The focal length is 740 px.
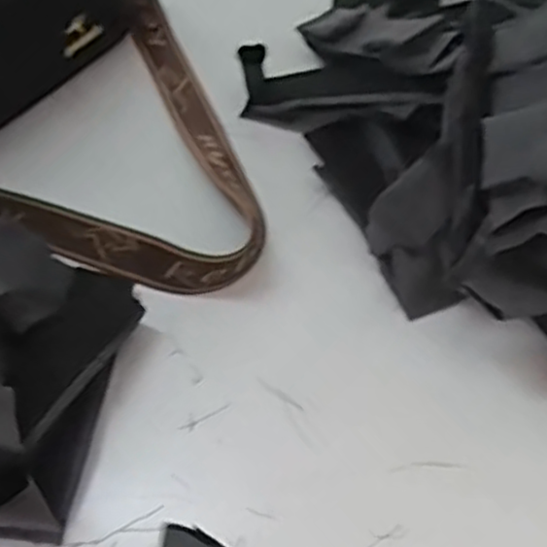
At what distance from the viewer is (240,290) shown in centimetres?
57.3

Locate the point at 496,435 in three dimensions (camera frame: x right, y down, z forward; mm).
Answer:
(145, 105, 470)

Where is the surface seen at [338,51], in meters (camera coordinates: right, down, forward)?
(0.056, -0.186, 0.672)

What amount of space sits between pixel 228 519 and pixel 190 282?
18.7cm

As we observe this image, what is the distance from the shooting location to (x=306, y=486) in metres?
0.454

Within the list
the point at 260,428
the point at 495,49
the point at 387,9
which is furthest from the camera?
the point at 387,9

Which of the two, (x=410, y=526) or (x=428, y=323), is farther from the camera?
(x=428, y=323)

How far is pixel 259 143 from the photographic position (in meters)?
0.674

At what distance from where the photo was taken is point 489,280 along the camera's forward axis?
0.476m

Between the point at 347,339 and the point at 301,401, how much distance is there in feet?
0.193

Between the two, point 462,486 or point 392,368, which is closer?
point 462,486

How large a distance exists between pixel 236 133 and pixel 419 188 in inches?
8.57

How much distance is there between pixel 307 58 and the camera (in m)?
0.702

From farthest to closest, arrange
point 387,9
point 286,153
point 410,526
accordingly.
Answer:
point 387,9 → point 286,153 → point 410,526

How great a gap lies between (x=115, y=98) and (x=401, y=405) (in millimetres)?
408

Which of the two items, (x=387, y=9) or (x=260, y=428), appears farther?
(x=387, y=9)

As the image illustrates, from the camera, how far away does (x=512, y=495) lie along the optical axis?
17.27 inches

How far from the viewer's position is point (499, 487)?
1.457 feet

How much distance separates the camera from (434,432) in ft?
1.563

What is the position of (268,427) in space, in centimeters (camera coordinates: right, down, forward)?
(-0.3, 10.2, 48.4)

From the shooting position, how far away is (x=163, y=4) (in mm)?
778

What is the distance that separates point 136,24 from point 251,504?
20.58 inches

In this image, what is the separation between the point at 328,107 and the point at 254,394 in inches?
10.35
